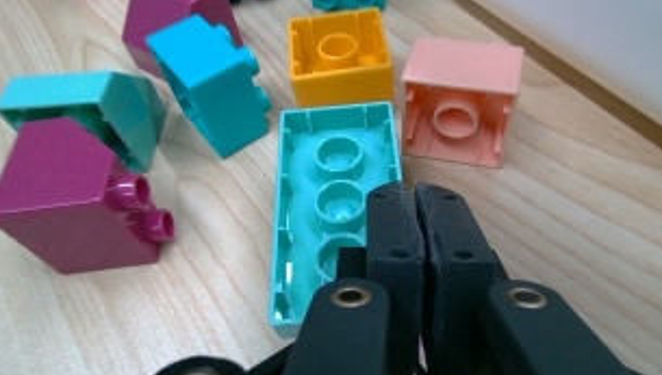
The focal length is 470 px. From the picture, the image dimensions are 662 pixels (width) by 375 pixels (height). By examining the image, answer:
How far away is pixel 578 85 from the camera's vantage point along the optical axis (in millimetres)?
161

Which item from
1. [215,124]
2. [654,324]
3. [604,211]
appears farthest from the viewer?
[215,124]

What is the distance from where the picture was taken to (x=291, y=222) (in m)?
0.12

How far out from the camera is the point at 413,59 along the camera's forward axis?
0.13 meters

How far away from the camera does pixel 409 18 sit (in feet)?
0.64

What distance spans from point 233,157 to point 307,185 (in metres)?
0.04

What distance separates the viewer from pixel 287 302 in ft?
0.34

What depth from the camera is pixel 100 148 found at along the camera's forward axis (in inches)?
5.00

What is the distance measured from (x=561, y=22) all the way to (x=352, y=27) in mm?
68

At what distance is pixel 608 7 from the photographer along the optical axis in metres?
0.13

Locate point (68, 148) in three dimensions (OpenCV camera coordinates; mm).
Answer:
(-68, -10, 128)

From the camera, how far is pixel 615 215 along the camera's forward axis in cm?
12.9

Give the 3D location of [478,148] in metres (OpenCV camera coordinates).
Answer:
(0.045, -0.012, 0.141)

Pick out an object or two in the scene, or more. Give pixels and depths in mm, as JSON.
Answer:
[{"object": "yellow brick", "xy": [337, 55], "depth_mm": 162}, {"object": "teal wedge", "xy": [81, 109], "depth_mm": 144}, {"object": "peach brick", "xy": [461, 100], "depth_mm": 128}, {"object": "magenta brick", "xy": [70, 200], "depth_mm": 118}, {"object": "light blue brick", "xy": [209, 81], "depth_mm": 141}, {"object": "long teal brick", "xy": [331, 202], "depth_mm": 123}]

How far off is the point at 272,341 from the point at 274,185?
56mm

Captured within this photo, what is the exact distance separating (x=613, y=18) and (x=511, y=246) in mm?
71

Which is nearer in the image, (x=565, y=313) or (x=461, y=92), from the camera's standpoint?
(x=565, y=313)

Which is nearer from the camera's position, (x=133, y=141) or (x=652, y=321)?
(x=652, y=321)
